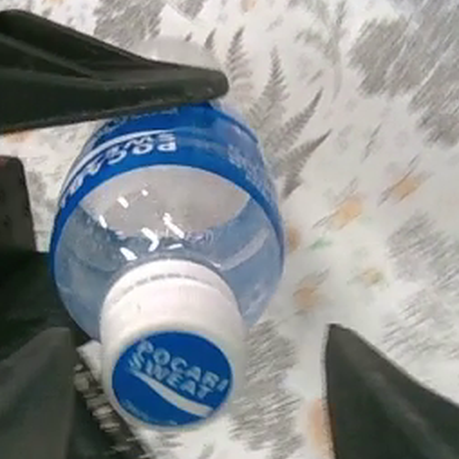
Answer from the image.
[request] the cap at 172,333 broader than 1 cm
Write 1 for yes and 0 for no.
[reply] 1
